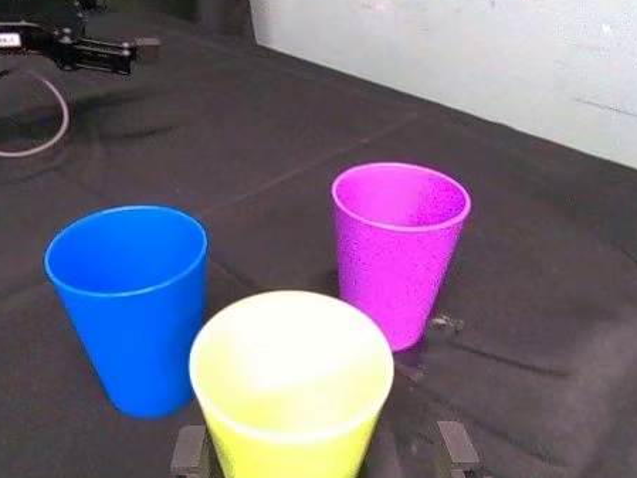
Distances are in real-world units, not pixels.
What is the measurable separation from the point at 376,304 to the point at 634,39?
1.956ft

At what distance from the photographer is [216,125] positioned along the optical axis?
0.530 meters

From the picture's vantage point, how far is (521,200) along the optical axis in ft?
1.409

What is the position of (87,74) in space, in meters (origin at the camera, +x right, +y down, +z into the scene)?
(-0.266, -0.189, 0.637)

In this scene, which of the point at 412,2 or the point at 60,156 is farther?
the point at 412,2

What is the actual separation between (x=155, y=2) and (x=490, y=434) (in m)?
0.883

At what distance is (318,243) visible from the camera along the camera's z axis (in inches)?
14.70

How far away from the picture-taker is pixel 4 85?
0.599 m

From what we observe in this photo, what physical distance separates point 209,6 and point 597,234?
2.632 ft

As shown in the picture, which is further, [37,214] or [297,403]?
[37,214]

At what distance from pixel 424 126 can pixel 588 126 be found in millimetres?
333

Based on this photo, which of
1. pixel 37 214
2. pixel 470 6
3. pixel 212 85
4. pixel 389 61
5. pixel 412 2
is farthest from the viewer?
pixel 389 61

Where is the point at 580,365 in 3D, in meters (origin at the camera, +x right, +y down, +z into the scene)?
(0.134, 0.065, 0.290)

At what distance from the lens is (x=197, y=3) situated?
37.92 inches

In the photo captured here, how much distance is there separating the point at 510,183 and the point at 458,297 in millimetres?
159

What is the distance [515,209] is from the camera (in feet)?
1.375

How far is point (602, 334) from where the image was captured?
0.310 metres

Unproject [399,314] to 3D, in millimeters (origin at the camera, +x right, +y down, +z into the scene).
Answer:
(39, 37, 271)

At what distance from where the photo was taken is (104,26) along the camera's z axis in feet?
2.669

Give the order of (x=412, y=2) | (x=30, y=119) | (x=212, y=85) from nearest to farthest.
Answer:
(x=30, y=119) → (x=212, y=85) → (x=412, y=2)

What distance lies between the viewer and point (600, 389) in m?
0.277

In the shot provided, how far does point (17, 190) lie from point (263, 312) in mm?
318

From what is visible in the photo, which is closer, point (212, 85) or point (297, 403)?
point (297, 403)
